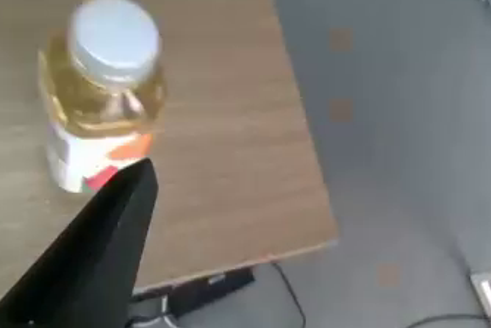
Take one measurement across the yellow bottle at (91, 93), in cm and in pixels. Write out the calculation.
Actual size ≈ 6.1 cm
Endpoints: (44, 97), (164, 88)
Apparent size = √((164 - 44)² + (97 - 88)²) = 120 px
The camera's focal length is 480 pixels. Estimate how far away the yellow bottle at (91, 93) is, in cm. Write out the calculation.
Depth = focal length · actual size / apparent size = 480 · 6.1 / 120 = 24.4 cm
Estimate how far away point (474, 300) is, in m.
1.53
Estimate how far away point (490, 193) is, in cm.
170.3
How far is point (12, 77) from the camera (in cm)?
36.4
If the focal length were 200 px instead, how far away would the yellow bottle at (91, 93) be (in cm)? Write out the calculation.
Depth = focal length · actual size / apparent size = 200 · 6.1 / 120 = 10.2 cm
